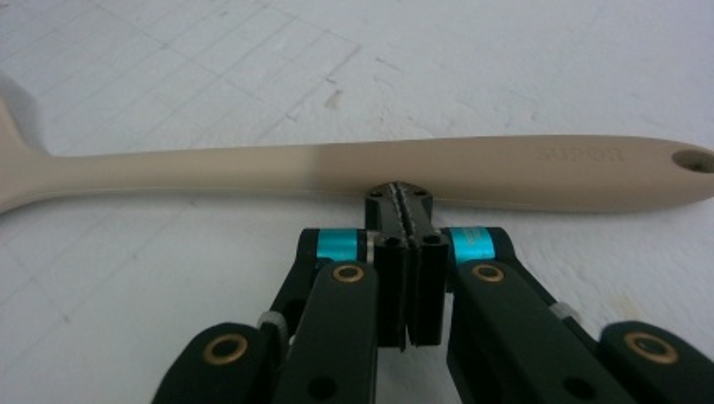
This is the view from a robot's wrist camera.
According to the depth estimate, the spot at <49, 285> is 0.109 m from the camera.
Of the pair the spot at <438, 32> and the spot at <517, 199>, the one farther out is the spot at <438, 32>.
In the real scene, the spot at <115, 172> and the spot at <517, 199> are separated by 0.112 m, point to point.
